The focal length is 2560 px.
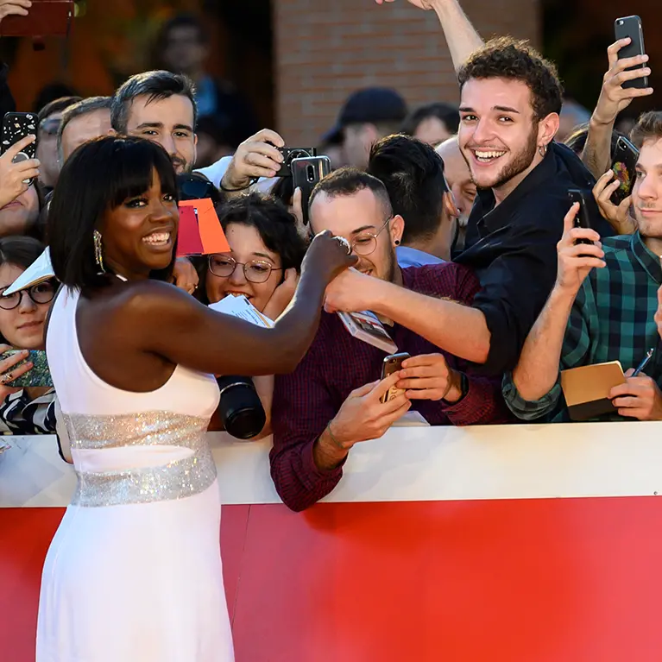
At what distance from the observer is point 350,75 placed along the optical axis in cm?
1575

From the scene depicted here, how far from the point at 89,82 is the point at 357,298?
10.3 metres

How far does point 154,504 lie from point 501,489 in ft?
4.79

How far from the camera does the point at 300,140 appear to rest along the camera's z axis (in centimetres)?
1588

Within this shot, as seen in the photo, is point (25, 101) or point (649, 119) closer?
point (649, 119)

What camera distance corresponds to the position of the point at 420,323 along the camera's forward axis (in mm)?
6355

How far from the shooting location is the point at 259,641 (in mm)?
6590

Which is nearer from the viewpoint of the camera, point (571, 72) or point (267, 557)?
point (267, 557)

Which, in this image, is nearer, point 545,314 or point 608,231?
point 545,314

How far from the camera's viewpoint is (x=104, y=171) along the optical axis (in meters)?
5.40

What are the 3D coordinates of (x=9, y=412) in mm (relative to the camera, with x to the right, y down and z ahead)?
(-925, 233, 7371)

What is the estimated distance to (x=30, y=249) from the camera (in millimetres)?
7965

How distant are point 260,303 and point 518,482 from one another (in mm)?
1250

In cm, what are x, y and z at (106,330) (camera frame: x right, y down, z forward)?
(-46, 0, 530)

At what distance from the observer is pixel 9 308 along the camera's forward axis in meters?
7.68

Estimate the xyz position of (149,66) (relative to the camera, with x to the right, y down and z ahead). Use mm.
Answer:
(-1102, -1606, 15602)

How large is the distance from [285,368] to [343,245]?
65 centimetres

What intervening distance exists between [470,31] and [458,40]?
7cm

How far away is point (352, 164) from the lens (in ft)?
40.1

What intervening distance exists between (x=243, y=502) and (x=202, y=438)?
117cm

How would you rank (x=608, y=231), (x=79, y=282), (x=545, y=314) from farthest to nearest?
(x=608, y=231), (x=545, y=314), (x=79, y=282)

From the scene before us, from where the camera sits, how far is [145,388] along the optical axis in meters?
5.41

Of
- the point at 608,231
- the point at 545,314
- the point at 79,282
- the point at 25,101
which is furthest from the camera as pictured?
the point at 25,101
